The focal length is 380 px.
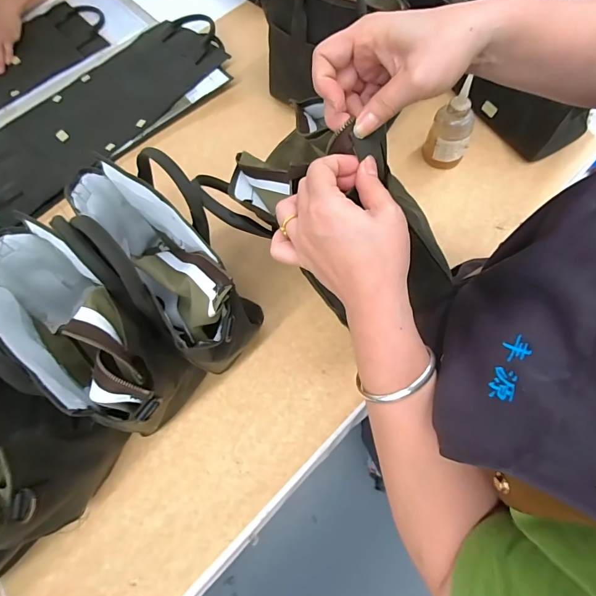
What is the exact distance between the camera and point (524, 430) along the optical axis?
7.42 inches

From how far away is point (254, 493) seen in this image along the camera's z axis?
1.603 ft

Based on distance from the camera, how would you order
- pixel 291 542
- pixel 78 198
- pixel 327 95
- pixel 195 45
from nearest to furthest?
pixel 327 95, pixel 78 198, pixel 195 45, pixel 291 542

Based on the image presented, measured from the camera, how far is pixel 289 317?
56.4cm

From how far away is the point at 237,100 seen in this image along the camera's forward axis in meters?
0.72

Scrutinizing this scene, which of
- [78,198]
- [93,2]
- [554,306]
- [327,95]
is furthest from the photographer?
[93,2]

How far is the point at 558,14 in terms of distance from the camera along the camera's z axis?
0.24m

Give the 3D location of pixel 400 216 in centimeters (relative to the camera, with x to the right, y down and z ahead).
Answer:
(7.0, -5.7, 25.4)

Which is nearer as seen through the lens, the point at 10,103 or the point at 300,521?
the point at 10,103

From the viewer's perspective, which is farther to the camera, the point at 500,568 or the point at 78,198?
the point at 78,198

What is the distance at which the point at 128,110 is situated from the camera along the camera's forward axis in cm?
70.0

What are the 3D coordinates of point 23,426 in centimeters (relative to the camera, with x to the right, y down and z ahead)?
(-26.2, 11.9, 37.9)

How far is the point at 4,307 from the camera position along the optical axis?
42.5 centimetres

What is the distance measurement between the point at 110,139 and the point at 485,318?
0.72 metres

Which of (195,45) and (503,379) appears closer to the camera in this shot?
(503,379)

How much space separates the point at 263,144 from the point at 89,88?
1.245 ft

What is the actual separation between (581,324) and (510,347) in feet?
0.12

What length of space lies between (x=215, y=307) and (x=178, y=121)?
1.623 feet

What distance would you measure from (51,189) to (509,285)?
74.8cm

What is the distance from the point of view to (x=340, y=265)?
10.13 inches

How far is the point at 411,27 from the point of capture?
0.751ft

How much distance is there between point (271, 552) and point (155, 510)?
1.00 m

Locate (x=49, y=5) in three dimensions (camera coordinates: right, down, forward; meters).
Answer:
(-0.592, -0.697, 0.839)
